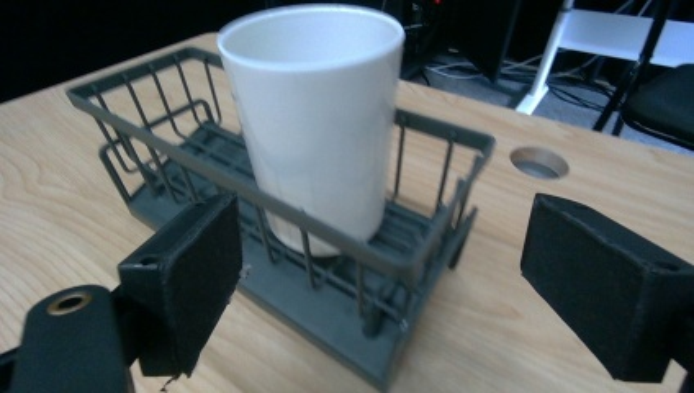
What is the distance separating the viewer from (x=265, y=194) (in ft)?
0.459

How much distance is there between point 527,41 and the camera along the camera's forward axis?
178.0cm

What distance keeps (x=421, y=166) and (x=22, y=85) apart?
1.059 m

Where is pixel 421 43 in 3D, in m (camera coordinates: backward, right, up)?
(-1.759, 0.372, 0.757)

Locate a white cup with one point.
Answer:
(318, 123)

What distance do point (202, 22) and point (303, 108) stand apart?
4.352ft

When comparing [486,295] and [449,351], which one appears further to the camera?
[486,295]

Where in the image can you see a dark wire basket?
(148, 115)

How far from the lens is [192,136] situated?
0.954 ft

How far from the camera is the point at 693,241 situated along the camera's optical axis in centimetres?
25.1

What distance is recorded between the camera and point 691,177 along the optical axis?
0.302 m

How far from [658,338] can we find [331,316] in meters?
0.150

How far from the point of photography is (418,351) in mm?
195

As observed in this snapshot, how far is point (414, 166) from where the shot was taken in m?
0.317

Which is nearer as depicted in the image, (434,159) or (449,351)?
(449,351)

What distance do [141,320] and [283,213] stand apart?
78mm

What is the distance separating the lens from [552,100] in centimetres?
164.5

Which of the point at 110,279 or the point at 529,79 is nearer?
the point at 110,279

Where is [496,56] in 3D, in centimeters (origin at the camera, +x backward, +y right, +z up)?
(-151.3, 64.2, 59.7)
